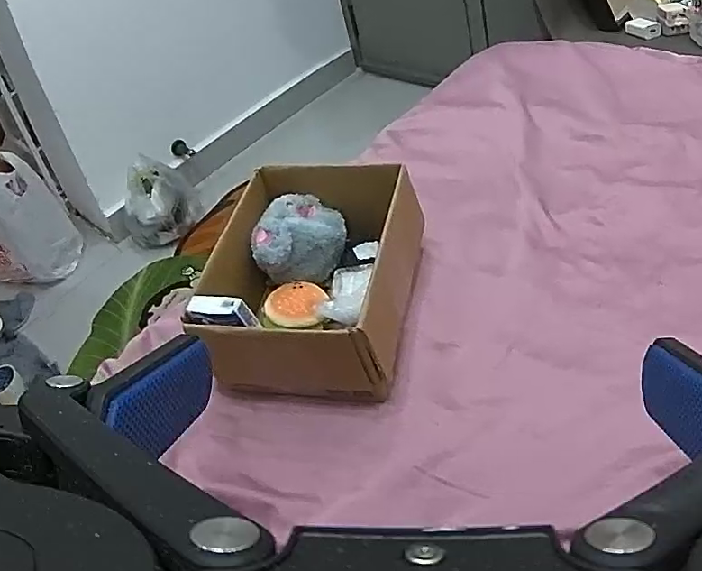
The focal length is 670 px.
Using depth, how far is the spot at pixel [685, 420] from the spot at pixel [139, 24] (feet)?

It comes to 5ft.

I need to know: is the spot at pixel [126, 334] nearer the camera than the spot at pixel [695, 429] is? Return a boolean.

False

Is the spot at pixel [295, 23] or is the spot at pixel [466, 86] the farther one from the camera?

The spot at pixel [295, 23] is deeper.

